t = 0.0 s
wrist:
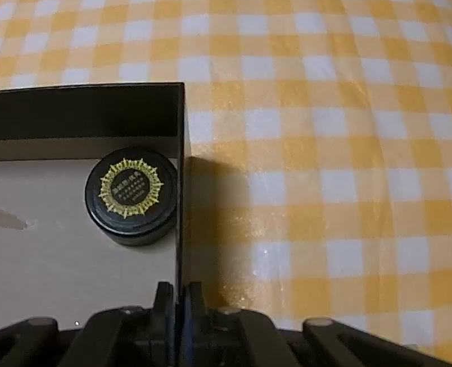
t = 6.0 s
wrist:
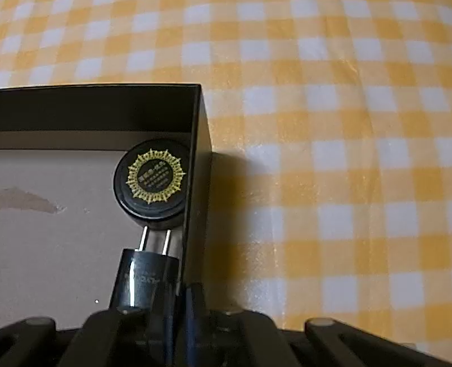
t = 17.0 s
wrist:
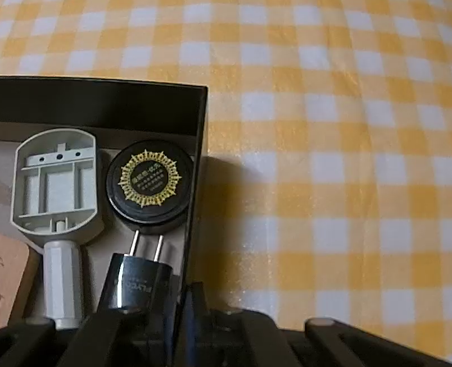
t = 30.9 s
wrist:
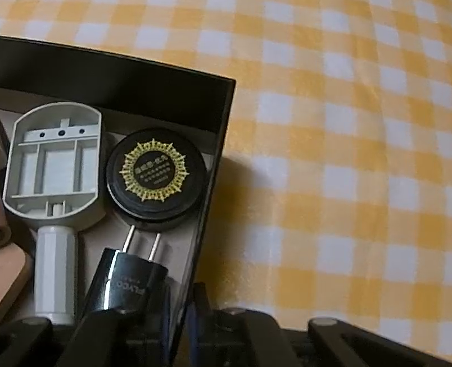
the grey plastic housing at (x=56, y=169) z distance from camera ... 19.3 centimeters.
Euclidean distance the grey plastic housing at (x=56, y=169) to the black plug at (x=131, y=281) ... 6.8 centimeters.
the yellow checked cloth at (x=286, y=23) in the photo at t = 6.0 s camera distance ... 29.2 centimeters.
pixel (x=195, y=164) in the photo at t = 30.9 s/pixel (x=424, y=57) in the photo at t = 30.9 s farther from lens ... Pixel (x=424, y=57) in the photo at t = 30.9 s.
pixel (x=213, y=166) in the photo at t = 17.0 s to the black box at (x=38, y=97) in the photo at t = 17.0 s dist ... 10.6 centimeters.
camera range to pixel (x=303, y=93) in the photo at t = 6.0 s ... 27.0 centimeters.
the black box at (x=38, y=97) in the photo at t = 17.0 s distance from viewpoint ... 20.8 centimeters.
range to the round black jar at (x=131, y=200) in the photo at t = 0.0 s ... 17.2 centimeters.
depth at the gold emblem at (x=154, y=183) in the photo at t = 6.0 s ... 22.0 centimeters.
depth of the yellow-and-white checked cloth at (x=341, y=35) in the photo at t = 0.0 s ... 25.2 centimeters.
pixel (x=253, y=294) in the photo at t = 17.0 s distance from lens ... 21.9 centimeters.
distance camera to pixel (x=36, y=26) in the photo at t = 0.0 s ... 25.8 centimeters.
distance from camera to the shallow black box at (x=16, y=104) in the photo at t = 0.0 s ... 15.6 centimeters.
